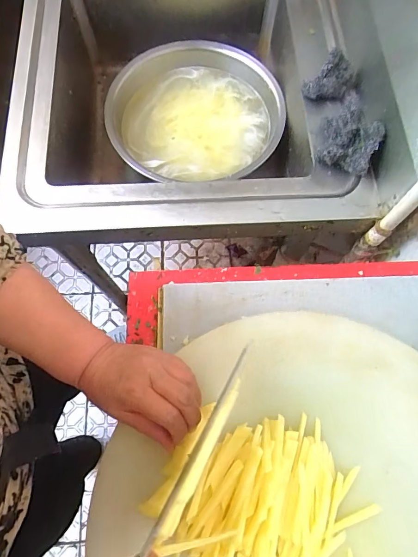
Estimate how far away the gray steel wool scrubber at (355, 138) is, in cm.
53.4
